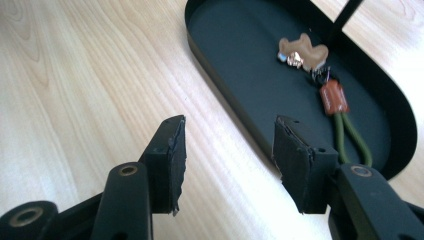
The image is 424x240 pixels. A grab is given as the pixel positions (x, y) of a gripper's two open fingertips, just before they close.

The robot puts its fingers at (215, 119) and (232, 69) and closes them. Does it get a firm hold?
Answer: Yes

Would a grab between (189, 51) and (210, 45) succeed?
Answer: No

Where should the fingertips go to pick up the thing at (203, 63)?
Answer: [[214, 98], [233, 87]]

